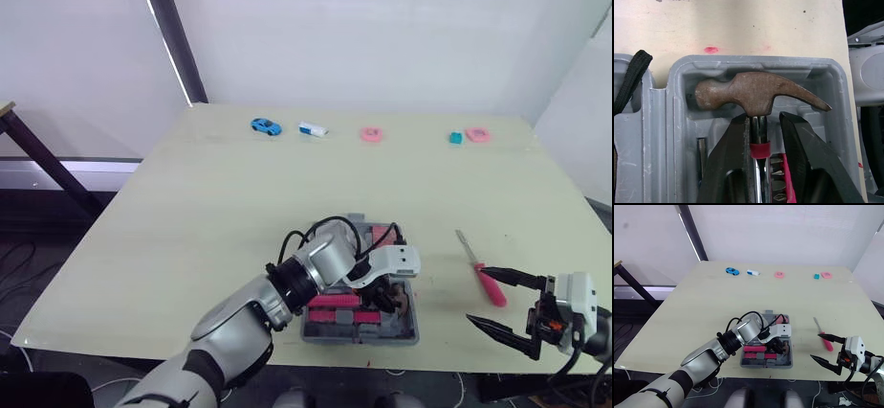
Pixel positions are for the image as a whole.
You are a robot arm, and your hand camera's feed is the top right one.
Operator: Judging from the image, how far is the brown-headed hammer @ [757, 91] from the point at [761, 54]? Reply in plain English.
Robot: The actual distance between the brown-headed hammer @ [757, 91] and the point at [761, 54] is close to 0.045 metres.
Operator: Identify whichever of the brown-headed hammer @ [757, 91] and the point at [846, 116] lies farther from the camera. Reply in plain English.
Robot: Comparing how far the brown-headed hammer @ [757, 91] and the point at [846, 116] are from the camera, the farther is the point at [846, 116].
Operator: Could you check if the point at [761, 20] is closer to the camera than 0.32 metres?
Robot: yes
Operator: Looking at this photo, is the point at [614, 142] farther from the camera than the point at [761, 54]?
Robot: no
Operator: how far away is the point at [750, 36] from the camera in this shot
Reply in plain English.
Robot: Along the camera's viewing axis, the point at [750, 36] is 0.125 metres out.
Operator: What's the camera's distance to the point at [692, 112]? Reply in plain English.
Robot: From where the picture was taken, the point at [692, 112] is about 0.097 metres away.
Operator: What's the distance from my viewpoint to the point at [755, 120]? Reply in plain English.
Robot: The camera is separated from the point at [755, 120] by 0.091 metres.
